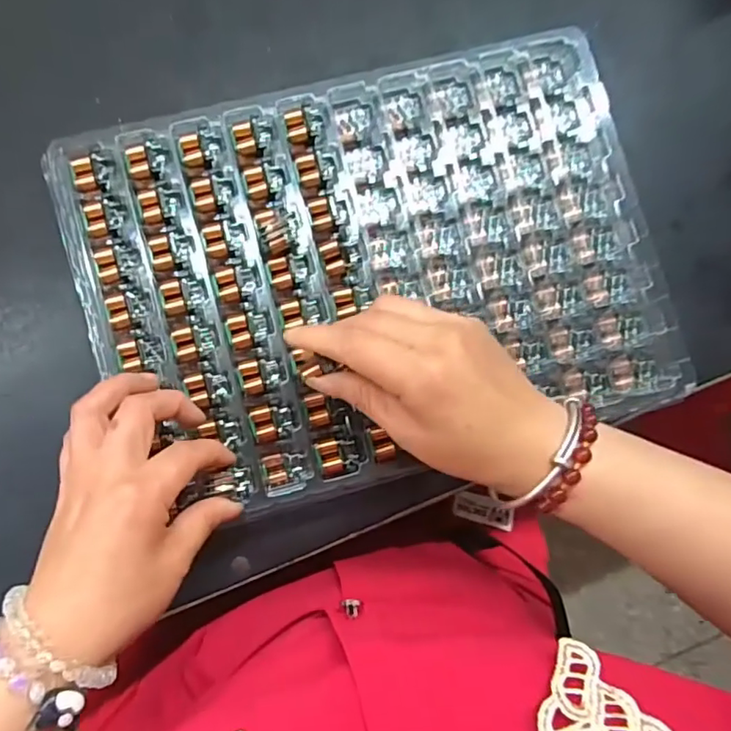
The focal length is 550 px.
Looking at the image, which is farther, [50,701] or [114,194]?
[114,194]

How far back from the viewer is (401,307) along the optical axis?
0.917 ft

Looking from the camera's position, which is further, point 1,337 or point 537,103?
point 537,103

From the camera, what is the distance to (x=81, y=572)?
8.34 inches

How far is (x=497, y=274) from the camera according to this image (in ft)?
1.20

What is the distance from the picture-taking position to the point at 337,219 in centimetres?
33.8

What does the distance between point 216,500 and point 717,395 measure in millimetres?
826

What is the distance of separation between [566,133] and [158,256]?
0.27 metres

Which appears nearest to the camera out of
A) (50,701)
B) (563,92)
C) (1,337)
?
(50,701)

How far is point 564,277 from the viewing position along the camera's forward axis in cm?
37.5

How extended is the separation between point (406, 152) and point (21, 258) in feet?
0.82

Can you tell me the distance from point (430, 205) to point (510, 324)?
0.09 metres

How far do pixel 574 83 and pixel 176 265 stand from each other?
277 millimetres

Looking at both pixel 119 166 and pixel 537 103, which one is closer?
pixel 119 166

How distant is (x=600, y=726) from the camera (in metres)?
0.19

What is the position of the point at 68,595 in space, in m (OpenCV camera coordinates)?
(-0.125, 0.098, 0.209)

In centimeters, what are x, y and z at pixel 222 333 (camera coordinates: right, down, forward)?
(-8.4, -1.8, 31.4)

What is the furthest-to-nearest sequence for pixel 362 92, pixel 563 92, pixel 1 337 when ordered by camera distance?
1. pixel 563 92
2. pixel 362 92
3. pixel 1 337

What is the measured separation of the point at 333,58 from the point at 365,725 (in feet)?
1.28

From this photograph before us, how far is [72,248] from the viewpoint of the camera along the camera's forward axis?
0.997 feet

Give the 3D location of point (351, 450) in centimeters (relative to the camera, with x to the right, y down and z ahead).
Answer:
(-0.9, 4.9, 31.3)

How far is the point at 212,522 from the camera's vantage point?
0.27 metres

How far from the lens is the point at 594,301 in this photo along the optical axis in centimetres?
37.3
